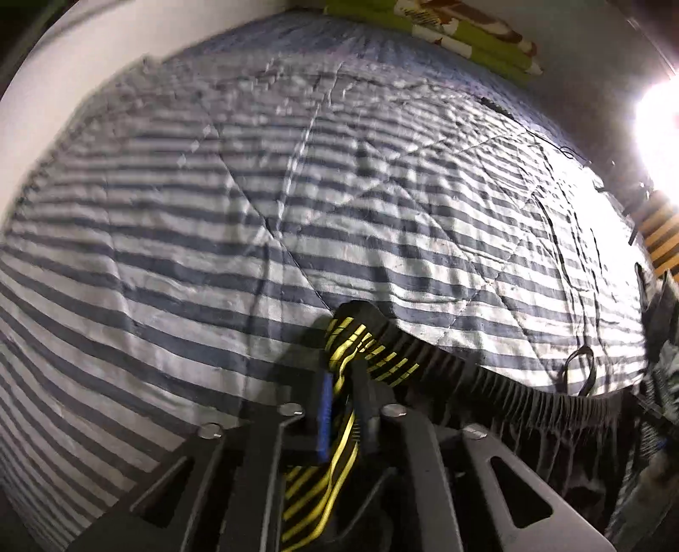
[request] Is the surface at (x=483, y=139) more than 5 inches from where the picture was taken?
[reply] yes
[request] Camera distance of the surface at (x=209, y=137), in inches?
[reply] About 8.5 inches.
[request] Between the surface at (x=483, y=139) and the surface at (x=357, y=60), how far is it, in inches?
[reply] 10.5 inches
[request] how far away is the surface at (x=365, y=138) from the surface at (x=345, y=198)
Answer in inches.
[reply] It comes to 3.8 inches.
